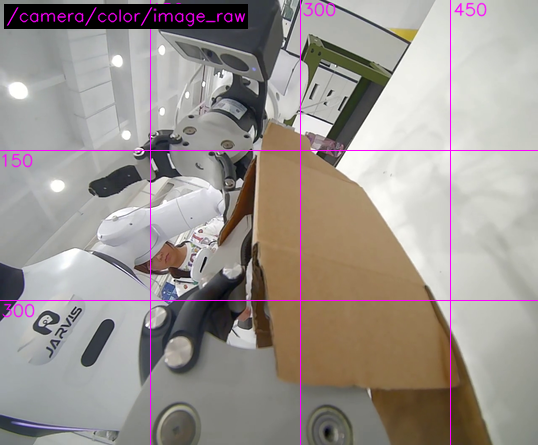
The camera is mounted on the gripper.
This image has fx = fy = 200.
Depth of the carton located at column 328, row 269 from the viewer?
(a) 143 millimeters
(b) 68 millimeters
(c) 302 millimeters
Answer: b
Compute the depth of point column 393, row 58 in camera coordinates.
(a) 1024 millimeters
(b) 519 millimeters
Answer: a
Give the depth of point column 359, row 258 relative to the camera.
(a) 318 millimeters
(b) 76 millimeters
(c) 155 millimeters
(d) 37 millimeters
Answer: b
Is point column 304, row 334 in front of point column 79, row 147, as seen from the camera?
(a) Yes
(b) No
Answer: a
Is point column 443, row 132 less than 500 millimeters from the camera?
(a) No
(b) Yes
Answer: b
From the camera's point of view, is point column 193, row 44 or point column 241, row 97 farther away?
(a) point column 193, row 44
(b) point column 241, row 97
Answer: b
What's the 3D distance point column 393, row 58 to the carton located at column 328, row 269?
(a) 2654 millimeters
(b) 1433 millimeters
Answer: b
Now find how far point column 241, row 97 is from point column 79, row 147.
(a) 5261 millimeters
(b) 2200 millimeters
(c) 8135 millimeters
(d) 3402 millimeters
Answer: a
